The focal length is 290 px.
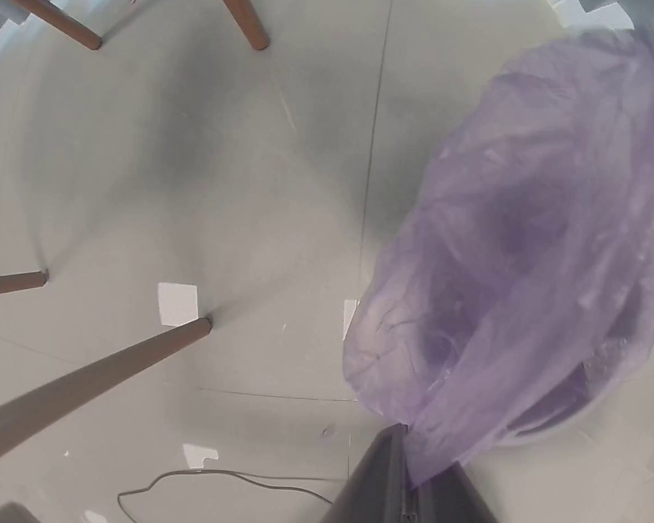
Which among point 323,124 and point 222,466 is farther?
point 222,466

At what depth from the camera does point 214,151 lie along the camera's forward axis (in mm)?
404

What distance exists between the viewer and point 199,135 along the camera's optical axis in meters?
0.403

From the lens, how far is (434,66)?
36.5 centimetres

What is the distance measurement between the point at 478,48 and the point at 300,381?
0.592m

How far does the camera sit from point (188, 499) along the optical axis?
18.62 inches

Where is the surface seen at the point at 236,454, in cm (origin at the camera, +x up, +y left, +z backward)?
(-33.1, 17.5, -45.1)

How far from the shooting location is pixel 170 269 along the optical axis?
424mm

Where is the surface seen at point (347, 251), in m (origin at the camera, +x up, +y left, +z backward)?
(0.014, -0.028, -0.404)

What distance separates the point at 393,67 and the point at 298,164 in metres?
0.198

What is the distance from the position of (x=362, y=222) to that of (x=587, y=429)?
2.174 ft

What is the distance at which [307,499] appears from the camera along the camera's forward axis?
45.3 centimetres

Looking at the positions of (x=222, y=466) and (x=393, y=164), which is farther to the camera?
(x=222, y=466)

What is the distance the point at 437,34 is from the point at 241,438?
0.725 meters

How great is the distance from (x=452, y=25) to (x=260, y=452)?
77.3 centimetres

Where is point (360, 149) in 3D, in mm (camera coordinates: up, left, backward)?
(156, -42, -388)

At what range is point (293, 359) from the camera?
0.424 metres

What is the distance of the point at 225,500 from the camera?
1.528ft

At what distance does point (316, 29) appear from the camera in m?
0.373

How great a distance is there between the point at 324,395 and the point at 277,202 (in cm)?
29.4
